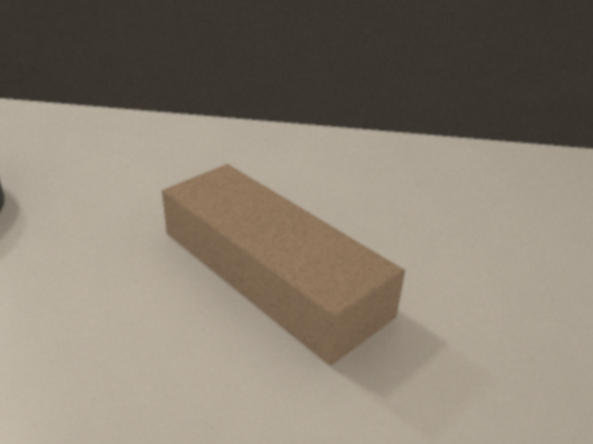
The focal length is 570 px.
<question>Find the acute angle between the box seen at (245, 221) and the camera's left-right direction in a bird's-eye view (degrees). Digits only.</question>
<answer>46</answer>
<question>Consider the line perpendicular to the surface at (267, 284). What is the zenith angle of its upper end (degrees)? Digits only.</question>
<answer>90</answer>
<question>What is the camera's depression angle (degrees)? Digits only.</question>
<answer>35</answer>
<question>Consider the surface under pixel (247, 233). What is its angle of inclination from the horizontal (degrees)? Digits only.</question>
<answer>0</answer>
